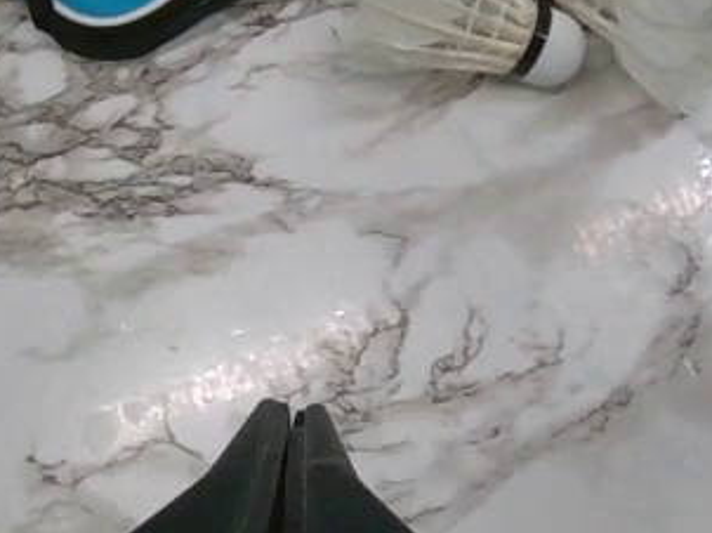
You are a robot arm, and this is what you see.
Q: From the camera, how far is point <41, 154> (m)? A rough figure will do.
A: I'd estimate 0.35 metres.
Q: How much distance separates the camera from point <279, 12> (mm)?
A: Estimated at 352 millimetres.
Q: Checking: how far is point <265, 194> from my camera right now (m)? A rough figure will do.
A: 0.34 metres from the camera.
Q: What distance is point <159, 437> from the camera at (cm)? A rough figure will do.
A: 33 centimetres or so.
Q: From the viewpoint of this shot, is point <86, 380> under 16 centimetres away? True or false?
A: false
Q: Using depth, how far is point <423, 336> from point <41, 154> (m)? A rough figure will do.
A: 0.16 metres
